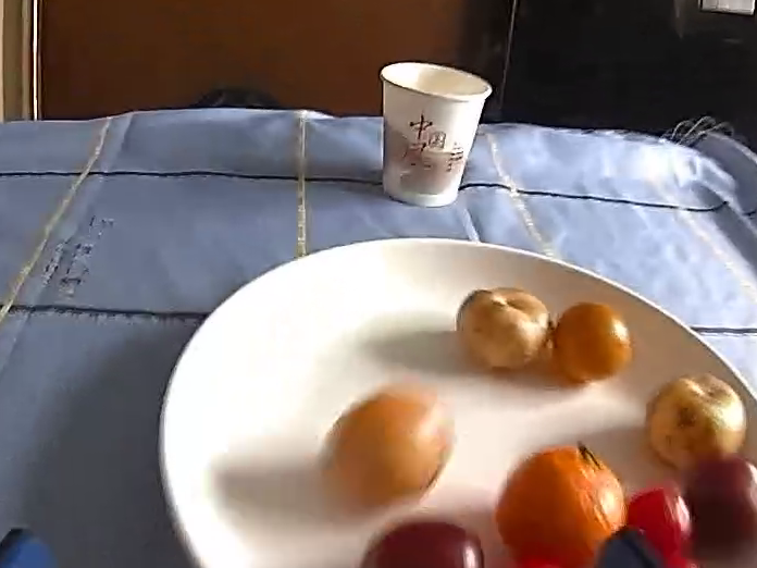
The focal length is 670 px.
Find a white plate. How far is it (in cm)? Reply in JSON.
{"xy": [225, 386], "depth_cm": 26.1}
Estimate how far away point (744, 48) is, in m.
1.074
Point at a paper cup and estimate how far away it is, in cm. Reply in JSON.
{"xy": [432, 147], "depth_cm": 41.6}
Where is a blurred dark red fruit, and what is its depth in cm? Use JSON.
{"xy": [731, 501], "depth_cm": 21.1}
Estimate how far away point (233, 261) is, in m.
0.376
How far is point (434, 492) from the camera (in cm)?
25.5
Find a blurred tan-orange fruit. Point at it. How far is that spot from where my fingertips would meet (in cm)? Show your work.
Where the fingertips would meet: at (322, 526), depth ≈ 13.1 cm
Blurred tan-orange fruit: at (391, 446), depth ≈ 22.3 cm
Forward = object depth - fingertip depth = 22.3 - 13.1 = 9.2 cm
Right of the fingertips ≈ 2.3 cm
Down from the fingertips ≈ -0.3 cm
Total distance = √(forward² + right² + down²) = √(9.2² + 2.3² + (-0.3)²) = 9.5 cm
